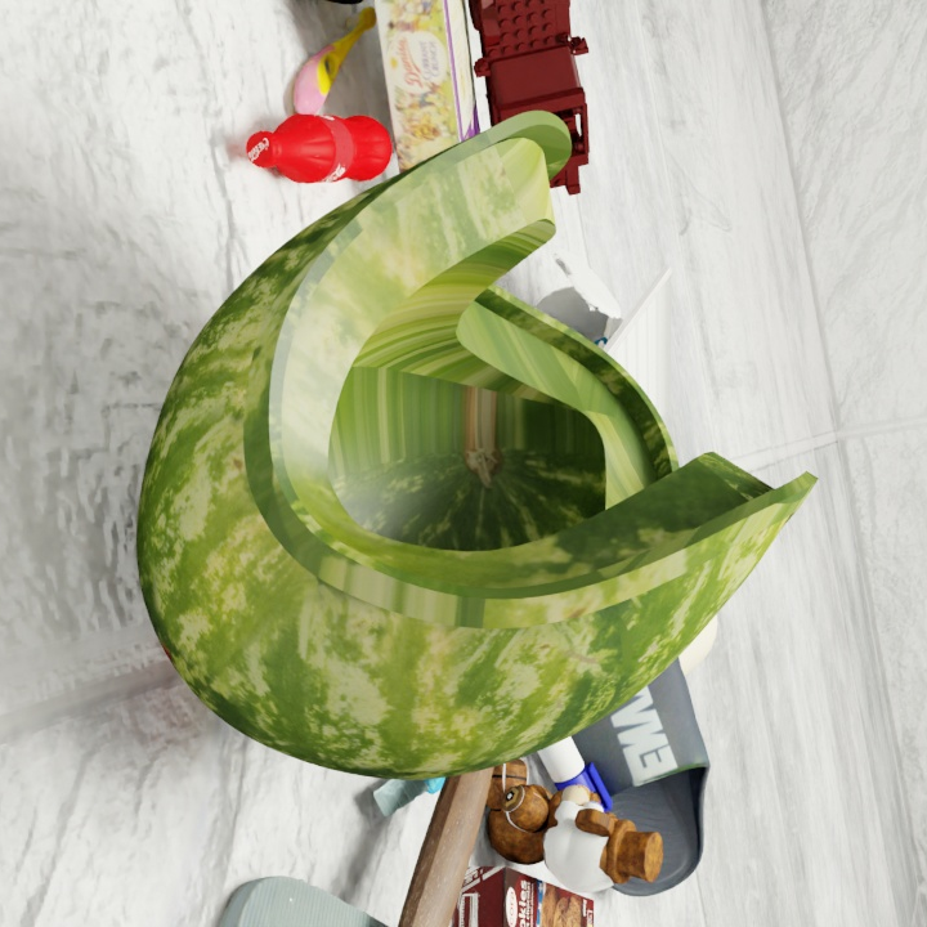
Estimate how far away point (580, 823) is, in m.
0.674
